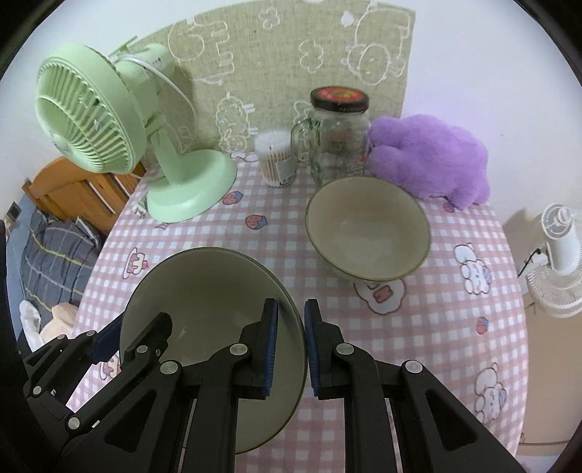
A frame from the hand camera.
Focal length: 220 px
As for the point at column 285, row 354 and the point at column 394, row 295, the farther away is the point at column 394, row 295.
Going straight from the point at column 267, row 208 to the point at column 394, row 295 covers 200 mm.
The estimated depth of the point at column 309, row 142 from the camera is 264 mm.
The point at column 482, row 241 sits 250 mm from the camera.
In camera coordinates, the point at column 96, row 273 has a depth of 277 mm.
